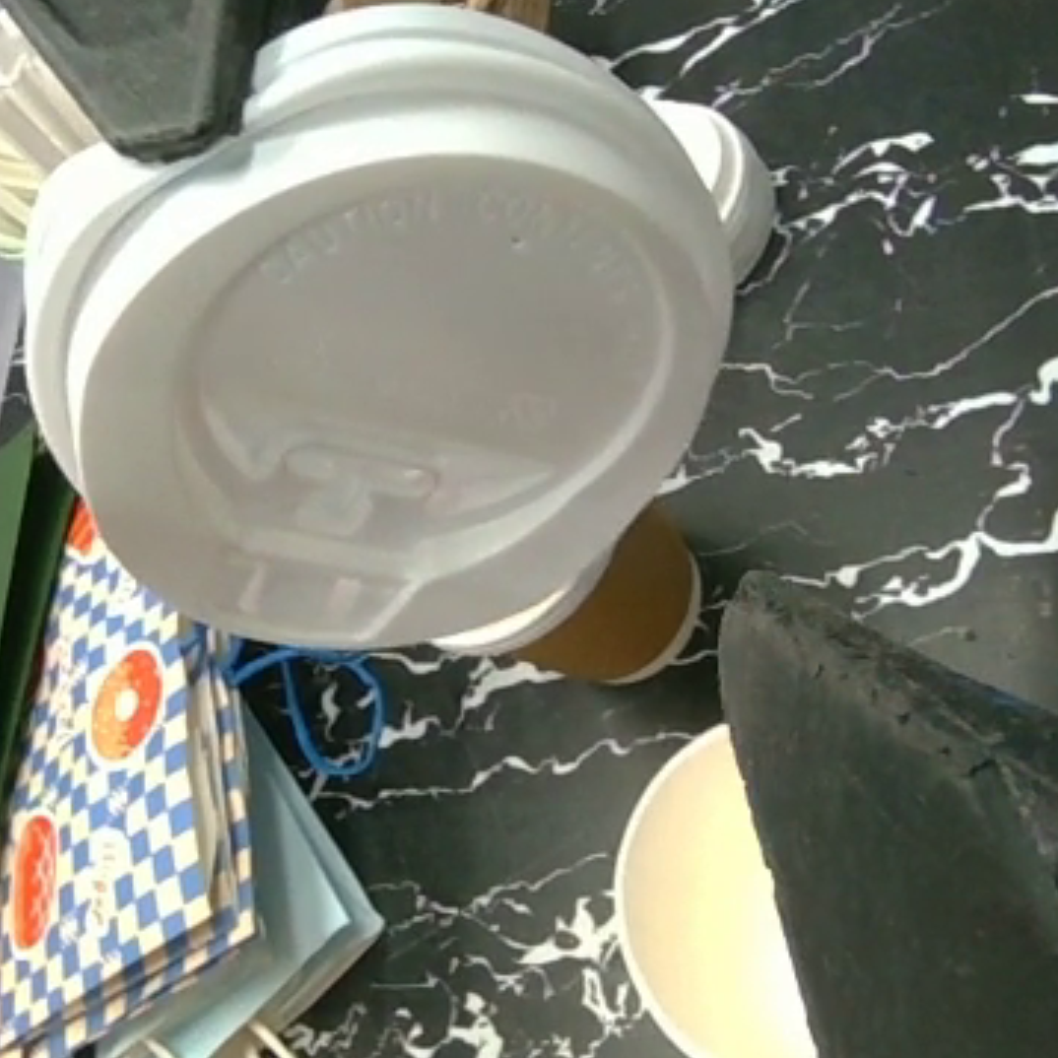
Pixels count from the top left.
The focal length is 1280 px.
width of the white lid near (376, 320) - 0.08 m
